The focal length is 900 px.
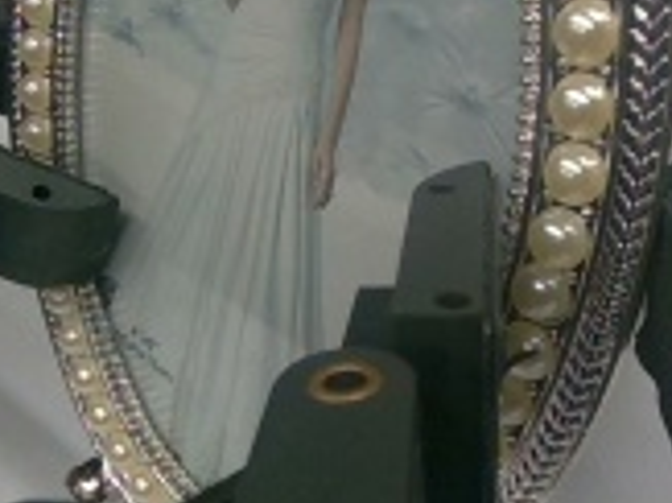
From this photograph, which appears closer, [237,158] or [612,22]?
[612,22]

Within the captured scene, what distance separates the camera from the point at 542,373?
9.2 cm

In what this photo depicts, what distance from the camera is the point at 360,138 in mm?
119

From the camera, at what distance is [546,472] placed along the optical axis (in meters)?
0.095

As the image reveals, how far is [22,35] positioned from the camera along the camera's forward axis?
0.171 metres

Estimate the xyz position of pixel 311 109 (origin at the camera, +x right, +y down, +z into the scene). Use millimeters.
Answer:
(-3, -20, 126)

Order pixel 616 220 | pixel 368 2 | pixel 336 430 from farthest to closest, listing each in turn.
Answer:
pixel 368 2 → pixel 616 220 → pixel 336 430

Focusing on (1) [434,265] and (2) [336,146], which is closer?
(1) [434,265]

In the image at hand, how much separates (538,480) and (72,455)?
12.8 centimetres

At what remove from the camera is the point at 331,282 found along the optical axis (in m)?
0.129

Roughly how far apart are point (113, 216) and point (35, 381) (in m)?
0.062

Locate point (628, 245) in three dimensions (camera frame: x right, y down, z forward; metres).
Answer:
(0.029, -0.001, 0.086)

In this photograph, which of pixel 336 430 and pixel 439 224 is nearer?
pixel 336 430

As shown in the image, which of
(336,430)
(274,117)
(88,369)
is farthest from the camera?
(88,369)

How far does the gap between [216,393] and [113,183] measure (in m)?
0.044

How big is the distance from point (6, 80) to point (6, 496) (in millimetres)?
82

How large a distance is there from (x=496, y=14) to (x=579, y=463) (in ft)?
0.384

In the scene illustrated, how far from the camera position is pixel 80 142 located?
0.175 m

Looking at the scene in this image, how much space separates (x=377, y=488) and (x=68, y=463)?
152mm

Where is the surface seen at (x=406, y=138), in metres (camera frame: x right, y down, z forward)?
(0.009, -0.014, 0.110)

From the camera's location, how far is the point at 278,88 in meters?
0.135

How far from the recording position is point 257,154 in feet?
0.482

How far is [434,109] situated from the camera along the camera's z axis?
104 mm
